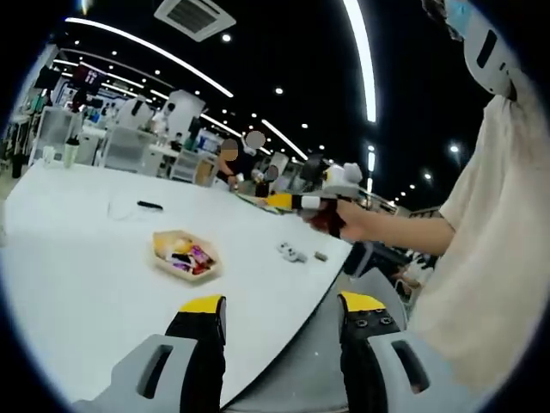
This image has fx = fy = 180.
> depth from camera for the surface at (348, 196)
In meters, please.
0.34 m
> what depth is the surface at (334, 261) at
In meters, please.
1.02 m
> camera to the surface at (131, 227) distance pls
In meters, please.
0.42 m
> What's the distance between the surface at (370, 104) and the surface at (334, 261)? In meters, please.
2.21 m
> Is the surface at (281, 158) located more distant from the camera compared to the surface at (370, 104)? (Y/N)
Y
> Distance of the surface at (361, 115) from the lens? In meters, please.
2.95 m
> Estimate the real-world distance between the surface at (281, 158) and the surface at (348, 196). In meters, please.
5.20 m
